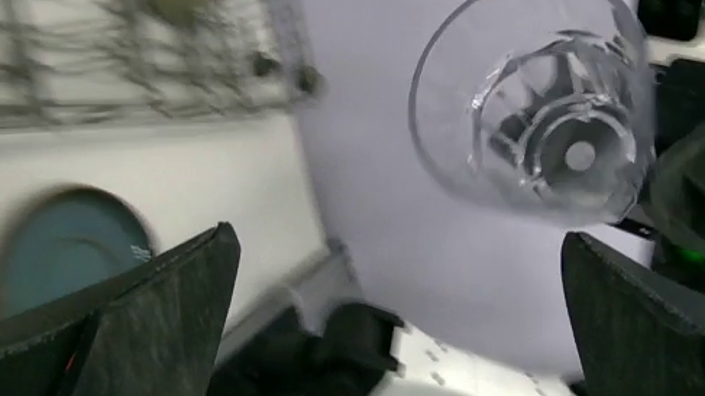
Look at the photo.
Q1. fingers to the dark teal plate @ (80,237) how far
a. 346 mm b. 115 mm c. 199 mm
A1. a. 346 mm

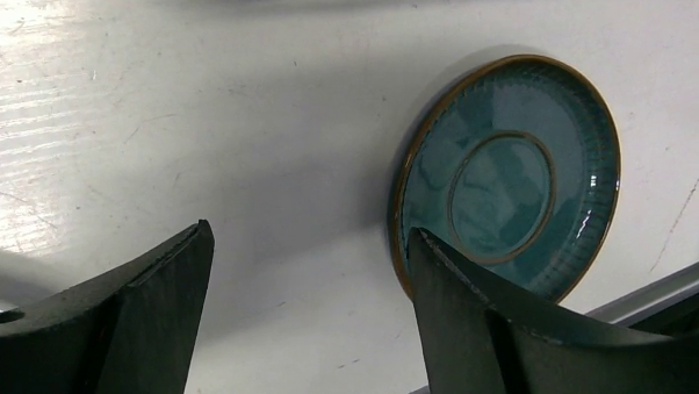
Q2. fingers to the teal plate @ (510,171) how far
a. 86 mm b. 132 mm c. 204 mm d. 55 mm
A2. b. 132 mm

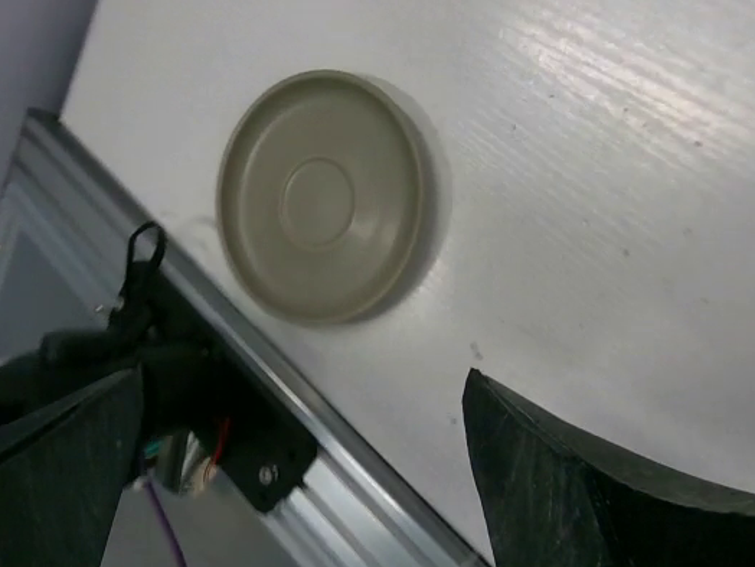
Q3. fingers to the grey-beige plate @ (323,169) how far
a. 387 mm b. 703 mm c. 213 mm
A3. c. 213 mm

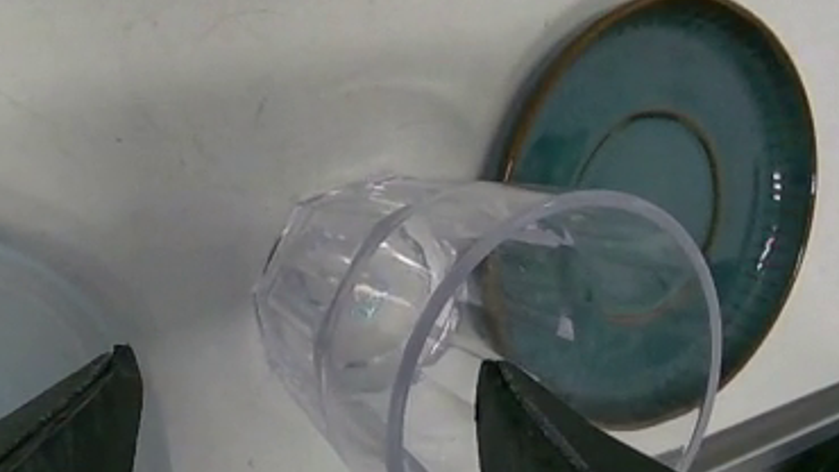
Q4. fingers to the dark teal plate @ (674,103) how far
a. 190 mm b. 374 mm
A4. a. 190 mm

